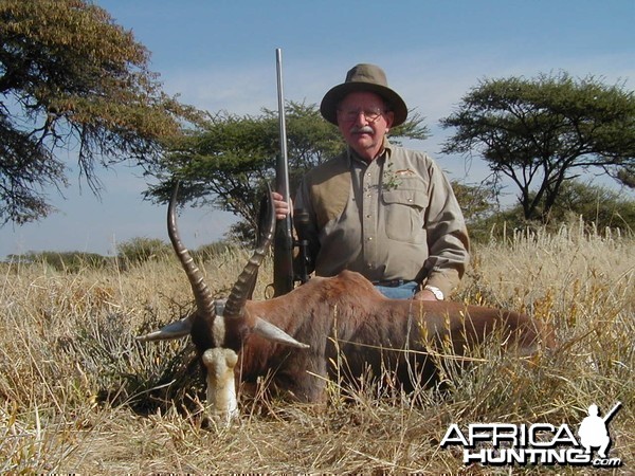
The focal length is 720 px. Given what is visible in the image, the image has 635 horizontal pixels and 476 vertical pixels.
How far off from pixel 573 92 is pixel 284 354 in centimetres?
1749

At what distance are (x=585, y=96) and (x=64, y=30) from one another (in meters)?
13.1

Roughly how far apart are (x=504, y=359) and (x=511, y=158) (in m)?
18.7

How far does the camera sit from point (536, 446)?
9.67ft

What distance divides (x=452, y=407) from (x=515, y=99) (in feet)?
59.6

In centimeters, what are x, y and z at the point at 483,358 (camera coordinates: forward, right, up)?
(358, 82, -60)

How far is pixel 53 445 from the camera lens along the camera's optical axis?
2895 millimetres

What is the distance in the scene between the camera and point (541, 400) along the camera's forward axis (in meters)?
3.20

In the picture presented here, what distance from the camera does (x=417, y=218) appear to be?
15.8ft

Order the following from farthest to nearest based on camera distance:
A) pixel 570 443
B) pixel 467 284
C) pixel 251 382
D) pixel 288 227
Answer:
pixel 467 284 > pixel 288 227 > pixel 251 382 > pixel 570 443

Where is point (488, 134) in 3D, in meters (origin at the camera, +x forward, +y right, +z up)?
(21.08, 5.01, 3.03)

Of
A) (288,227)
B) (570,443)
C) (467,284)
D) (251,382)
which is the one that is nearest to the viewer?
(570,443)

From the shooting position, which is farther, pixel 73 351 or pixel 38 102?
pixel 38 102

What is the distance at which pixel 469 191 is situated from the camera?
63.2 ft

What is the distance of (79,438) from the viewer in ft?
10.6

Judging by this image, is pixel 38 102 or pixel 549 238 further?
pixel 38 102

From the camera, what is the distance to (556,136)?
20.4 meters

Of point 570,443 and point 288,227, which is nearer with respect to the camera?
point 570,443

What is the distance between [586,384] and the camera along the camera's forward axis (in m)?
3.30

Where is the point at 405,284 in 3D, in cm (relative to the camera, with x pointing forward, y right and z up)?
(468, 58, -30)

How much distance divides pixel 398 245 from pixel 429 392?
4.62 feet

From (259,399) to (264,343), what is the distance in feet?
0.97

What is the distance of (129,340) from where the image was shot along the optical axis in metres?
4.34
